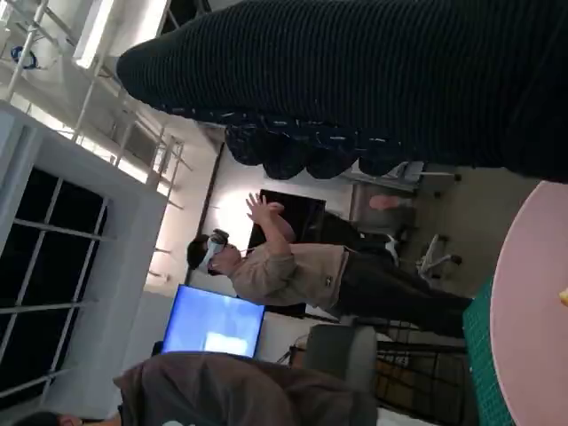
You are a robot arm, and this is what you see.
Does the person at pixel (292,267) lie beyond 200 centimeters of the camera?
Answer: nope
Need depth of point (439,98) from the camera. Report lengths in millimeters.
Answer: 65
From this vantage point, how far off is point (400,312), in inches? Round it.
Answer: 55
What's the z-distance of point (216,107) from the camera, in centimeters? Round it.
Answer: 9
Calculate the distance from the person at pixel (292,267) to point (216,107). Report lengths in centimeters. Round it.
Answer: 137
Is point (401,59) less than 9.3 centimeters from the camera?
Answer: yep
